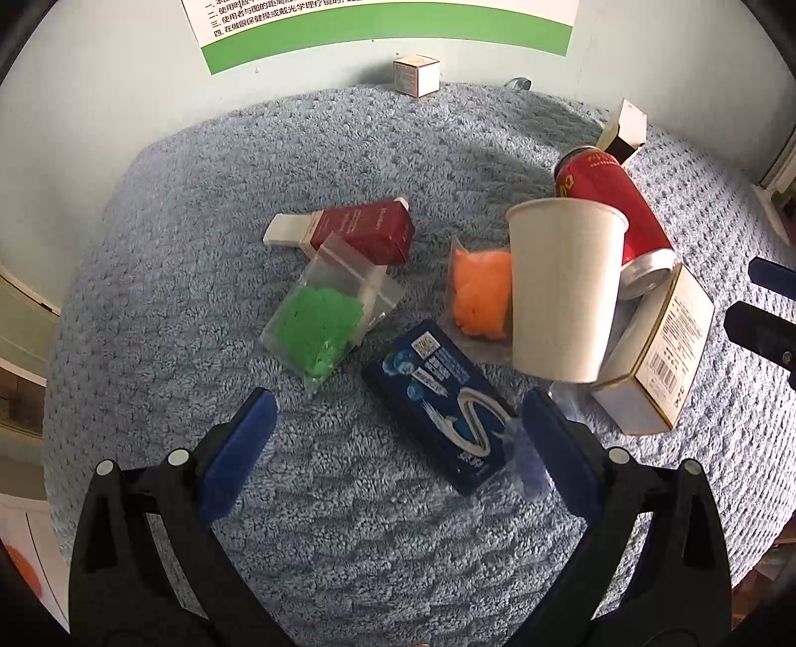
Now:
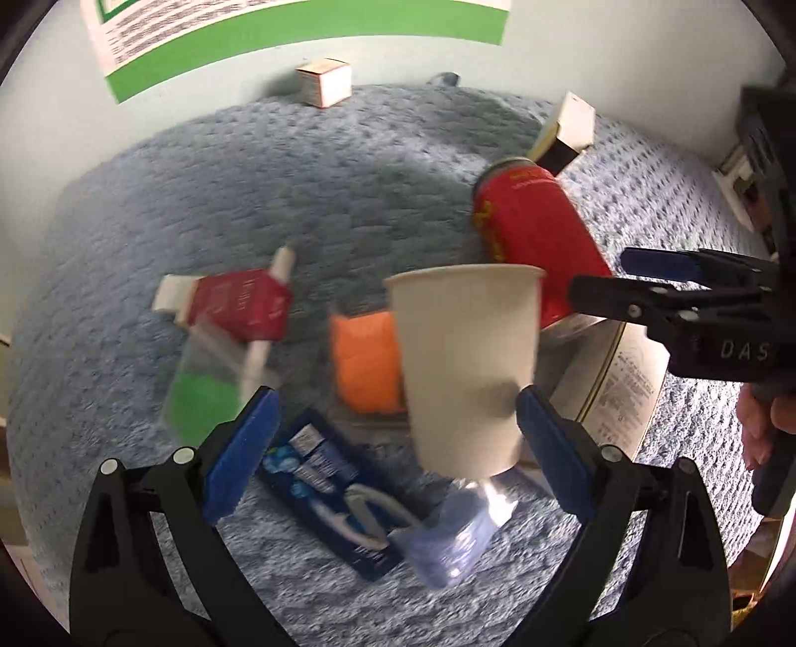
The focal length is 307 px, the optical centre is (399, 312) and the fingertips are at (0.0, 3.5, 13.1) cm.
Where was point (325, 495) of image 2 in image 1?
[438, 397]
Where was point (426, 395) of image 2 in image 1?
[533, 307]
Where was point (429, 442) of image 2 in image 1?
[532, 348]
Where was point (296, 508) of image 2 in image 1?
[407, 412]
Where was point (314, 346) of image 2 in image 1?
[429, 277]
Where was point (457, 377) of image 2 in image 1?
[559, 294]
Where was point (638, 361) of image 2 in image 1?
[689, 307]
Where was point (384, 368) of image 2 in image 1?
[494, 293]
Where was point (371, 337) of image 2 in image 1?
[486, 266]
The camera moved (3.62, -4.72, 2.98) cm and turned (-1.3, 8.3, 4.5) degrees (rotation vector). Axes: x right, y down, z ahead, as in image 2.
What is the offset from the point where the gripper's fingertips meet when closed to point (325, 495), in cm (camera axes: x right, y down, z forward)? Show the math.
In image 1: (438, 397)
Lens distortion: too large to triangulate
Depth by eye ~ 12.3 cm
Right of the camera ~ -3.5 cm
Down from the camera ~ 8.7 cm
From the fingertips = (right, down, depth) - fingertips = (-3.5, 8.7, 12.3) - (0.0, 3.5, 13.1) = (-3.5, 5.2, -0.8) cm
Between the fingers? no
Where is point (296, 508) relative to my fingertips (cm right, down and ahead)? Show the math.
In image 1: (407, 412)
Lens distortion: too large to triangulate
Depth by eye ~ 12.1 cm
Right of the camera ~ -5.1 cm
Down from the camera ~ 9.6 cm
From the fingertips = (right, down, depth) - fingertips = (-5.1, 9.6, 12.1) - (0.0, 3.5, 13.1) = (-5.1, 6.1, -1.0) cm
Between the fingers? no
